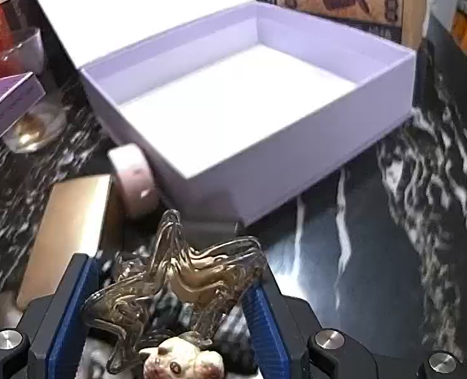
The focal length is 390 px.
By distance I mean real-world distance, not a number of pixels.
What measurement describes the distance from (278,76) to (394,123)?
0.445ft

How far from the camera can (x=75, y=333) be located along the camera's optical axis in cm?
8.8

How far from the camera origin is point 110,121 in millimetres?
329

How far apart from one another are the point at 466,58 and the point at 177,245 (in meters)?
0.43

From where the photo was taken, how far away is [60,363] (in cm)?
7.2

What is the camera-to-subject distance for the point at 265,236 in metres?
0.25

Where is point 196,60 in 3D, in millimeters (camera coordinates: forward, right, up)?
(418, -39, 143)

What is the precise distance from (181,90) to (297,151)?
19.1 centimetres

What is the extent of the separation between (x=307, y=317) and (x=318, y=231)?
159 millimetres

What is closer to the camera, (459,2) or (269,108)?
(269,108)

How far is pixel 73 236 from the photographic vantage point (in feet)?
0.70

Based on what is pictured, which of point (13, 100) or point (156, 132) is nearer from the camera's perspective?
point (13, 100)

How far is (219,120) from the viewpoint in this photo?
0.34 metres

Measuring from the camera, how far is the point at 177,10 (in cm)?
39.6

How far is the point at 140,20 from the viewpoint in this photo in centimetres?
38.4

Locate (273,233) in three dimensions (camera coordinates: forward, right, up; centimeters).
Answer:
(25.0, 2.6, -2.8)

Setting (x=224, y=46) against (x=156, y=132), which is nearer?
(x=156, y=132)
